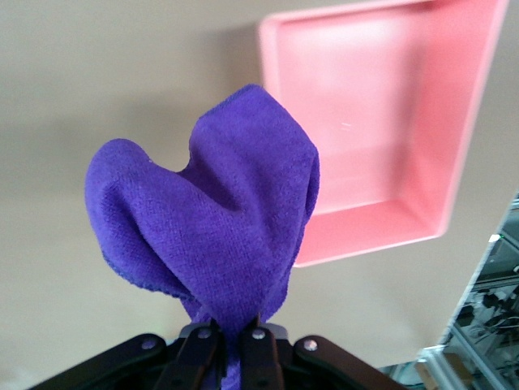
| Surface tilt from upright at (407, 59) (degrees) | 89 |
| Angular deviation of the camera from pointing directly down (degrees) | 34 |
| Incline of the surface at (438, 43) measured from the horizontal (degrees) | 87 |
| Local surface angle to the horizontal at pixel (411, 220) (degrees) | 88 |
